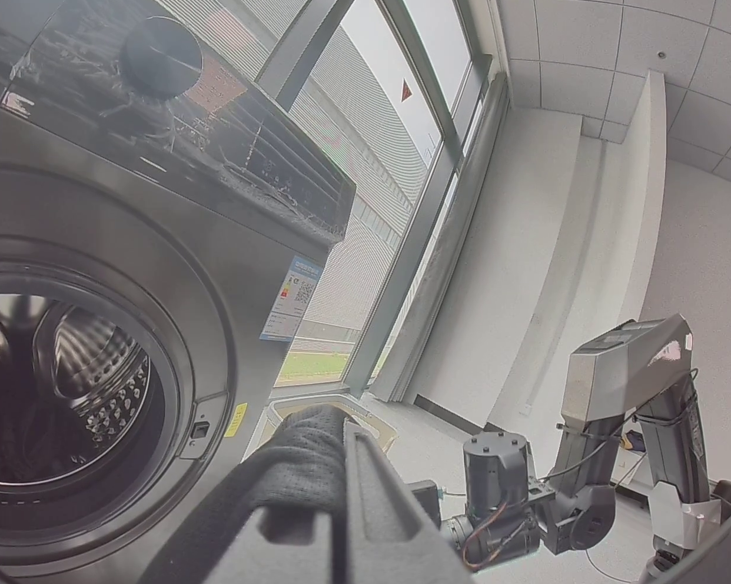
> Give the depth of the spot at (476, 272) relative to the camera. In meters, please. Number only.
2.42
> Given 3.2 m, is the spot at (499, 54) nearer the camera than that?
Yes.
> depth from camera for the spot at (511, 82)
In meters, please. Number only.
2.28
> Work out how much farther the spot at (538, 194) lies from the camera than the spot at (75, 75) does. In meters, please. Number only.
2.24
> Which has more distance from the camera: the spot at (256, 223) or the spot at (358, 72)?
spot at (358, 72)
